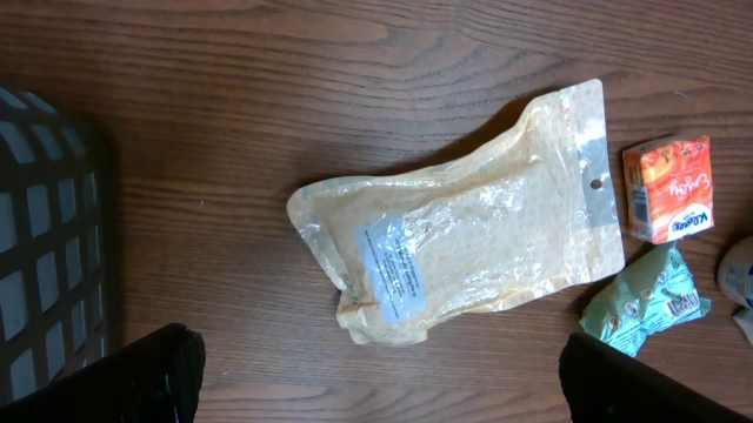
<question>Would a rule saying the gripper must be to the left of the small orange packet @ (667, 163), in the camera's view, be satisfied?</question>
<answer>yes</answer>
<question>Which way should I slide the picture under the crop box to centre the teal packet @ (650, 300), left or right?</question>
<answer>left</answer>
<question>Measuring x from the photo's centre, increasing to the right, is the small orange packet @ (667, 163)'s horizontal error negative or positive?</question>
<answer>positive</answer>
